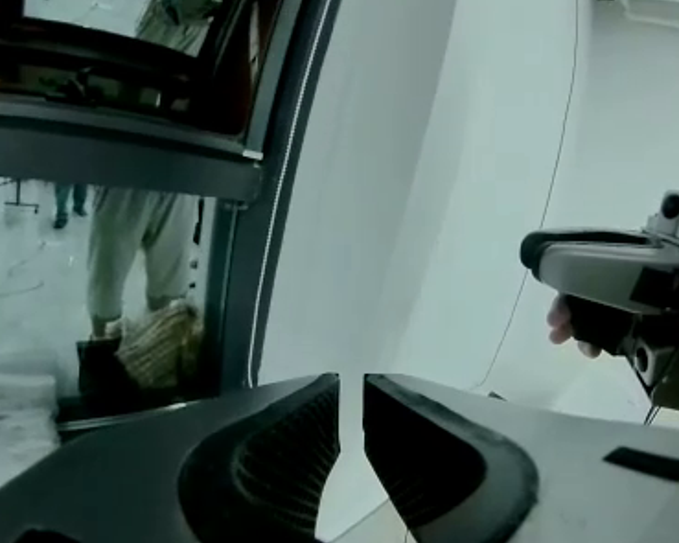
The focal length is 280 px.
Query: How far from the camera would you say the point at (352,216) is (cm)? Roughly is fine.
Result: 35 cm
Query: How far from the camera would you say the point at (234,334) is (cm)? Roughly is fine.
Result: 59 cm
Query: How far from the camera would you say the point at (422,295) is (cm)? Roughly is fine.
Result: 38 cm
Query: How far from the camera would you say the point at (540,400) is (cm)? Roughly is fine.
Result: 117 cm
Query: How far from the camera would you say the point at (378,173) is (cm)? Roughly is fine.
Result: 31 cm
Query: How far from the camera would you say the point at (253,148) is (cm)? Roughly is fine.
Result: 42 cm
